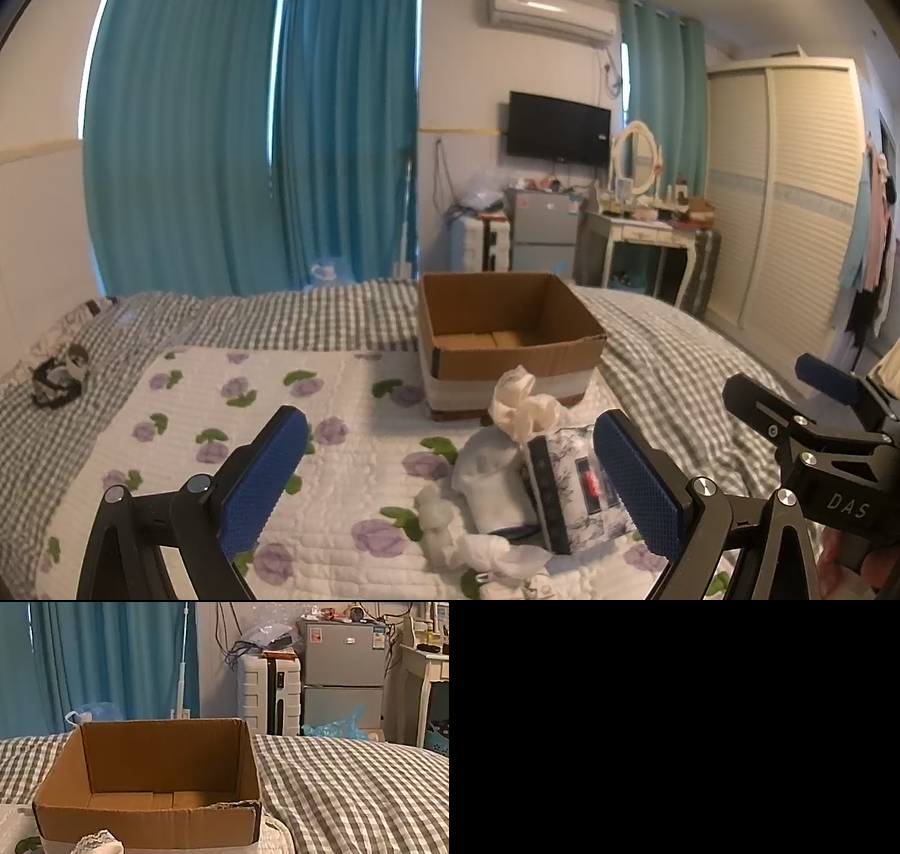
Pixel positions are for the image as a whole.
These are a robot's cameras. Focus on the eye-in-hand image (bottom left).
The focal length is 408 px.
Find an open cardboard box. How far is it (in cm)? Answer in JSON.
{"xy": [154, 789], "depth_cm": 55.1}
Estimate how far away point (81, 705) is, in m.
2.391
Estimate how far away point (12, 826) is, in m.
0.512
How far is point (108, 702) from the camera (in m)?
2.399
